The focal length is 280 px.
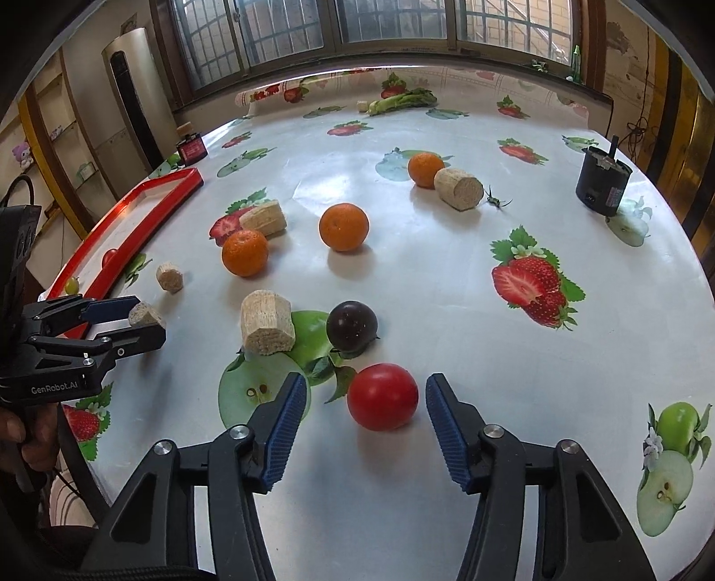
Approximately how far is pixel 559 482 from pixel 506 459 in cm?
1.9

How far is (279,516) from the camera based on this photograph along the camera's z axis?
101 mm

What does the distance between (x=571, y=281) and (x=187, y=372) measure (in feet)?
0.916

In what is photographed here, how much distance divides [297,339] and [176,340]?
102 mm

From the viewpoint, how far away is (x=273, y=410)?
0.088 m

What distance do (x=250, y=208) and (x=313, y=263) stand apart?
129mm

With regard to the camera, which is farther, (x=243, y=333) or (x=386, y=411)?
(x=243, y=333)

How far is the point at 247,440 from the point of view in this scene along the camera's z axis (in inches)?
2.81

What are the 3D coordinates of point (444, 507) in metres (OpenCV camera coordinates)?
(0.037, 0.091, 0.098)

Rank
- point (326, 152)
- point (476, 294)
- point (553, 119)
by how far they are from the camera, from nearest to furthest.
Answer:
point (476, 294), point (326, 152), point (553, 119)

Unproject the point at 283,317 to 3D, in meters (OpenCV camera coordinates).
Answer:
(-0.046, 0.005, 0.151)

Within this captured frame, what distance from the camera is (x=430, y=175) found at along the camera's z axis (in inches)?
8.89

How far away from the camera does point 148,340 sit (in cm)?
14.3

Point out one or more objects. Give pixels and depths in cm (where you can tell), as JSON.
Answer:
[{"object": "red tomato", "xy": [383, 396], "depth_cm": 10.8}, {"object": "black canister", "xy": [603, 186]}, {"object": "green grape", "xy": [72, 284]}, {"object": "small red box", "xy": [190, 146], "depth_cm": 40.2}, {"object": "dark plum", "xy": [352, 325], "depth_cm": 13.8}]

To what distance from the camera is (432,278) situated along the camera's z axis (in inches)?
6.94

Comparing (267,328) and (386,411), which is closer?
(386,411)

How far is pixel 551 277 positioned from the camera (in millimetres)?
165

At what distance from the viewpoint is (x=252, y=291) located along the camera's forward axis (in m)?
0.189
